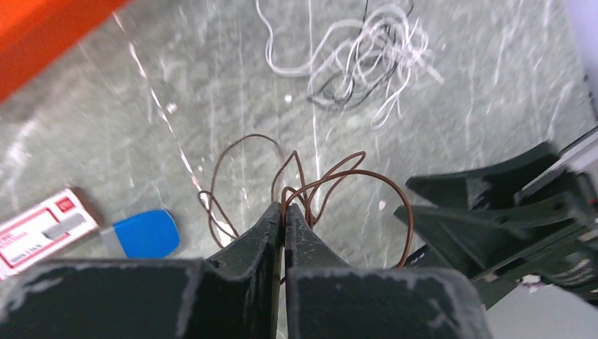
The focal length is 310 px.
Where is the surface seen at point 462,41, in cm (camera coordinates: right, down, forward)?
(21.4, -16.9, 39.3)

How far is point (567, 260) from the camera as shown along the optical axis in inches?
8.50

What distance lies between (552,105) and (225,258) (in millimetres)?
563

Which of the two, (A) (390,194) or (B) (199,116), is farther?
(A) (390,194)

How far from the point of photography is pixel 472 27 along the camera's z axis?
1.312 feet

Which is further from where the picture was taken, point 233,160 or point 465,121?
point 465,121

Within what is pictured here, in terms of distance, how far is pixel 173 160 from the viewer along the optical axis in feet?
0.904

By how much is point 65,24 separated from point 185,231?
185 mm

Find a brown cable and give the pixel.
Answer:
[384, 177]

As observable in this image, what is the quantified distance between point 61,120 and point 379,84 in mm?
310

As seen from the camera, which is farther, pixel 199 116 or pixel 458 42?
pixel 458 42

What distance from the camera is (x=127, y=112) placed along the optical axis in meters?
0.263

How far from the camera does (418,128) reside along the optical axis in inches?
14.51

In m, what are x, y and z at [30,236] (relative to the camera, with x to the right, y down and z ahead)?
(-0.202, 0.049, 0.227)

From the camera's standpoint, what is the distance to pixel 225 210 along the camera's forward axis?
291mm

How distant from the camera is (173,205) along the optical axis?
276mm

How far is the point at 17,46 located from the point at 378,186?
33.1 centimetres

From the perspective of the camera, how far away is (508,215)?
0.215 m
